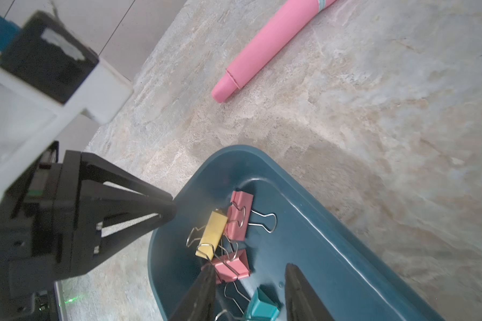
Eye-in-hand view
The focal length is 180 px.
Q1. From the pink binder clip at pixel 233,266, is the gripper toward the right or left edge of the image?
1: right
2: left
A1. 1: right

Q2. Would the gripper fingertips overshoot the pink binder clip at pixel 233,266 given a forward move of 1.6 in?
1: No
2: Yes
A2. 1: No

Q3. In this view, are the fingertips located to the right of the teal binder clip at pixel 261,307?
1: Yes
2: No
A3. 2: No

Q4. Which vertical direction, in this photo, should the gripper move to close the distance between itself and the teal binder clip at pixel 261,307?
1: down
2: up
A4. 1: down

